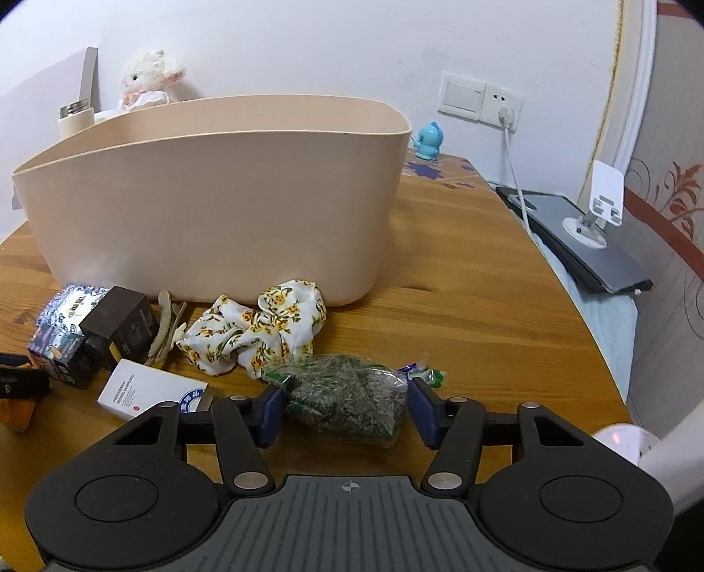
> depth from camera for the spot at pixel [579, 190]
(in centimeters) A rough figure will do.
60 cm.
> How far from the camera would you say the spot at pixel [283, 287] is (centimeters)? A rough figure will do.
18 cm.
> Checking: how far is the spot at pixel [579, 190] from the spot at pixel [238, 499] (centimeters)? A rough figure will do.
85 cm.
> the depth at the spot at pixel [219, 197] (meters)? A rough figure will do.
0.15 m.
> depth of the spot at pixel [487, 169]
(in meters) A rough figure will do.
0.61 m.
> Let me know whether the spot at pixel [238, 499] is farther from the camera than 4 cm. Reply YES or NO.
YES.
